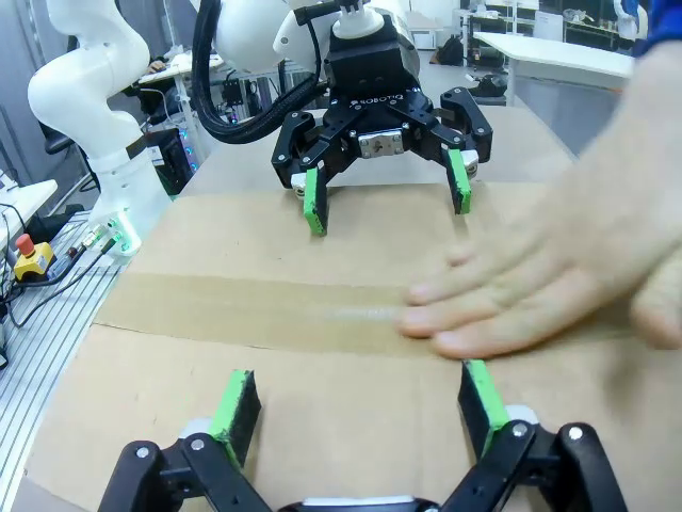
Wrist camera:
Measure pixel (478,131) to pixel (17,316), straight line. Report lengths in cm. 83.7
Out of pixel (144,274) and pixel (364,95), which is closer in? pixel (144,274)
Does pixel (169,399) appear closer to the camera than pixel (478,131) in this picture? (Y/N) Y
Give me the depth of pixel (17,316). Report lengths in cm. 57.3
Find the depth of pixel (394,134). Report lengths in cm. 25.6
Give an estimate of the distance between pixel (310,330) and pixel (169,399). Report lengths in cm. 7.1
